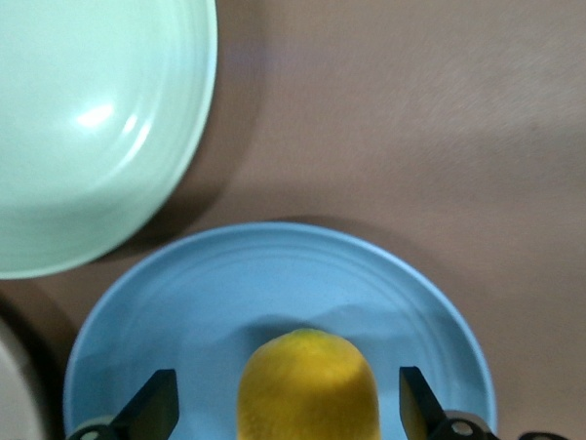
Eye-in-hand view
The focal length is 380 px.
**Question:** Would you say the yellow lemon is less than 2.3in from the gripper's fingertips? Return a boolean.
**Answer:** true

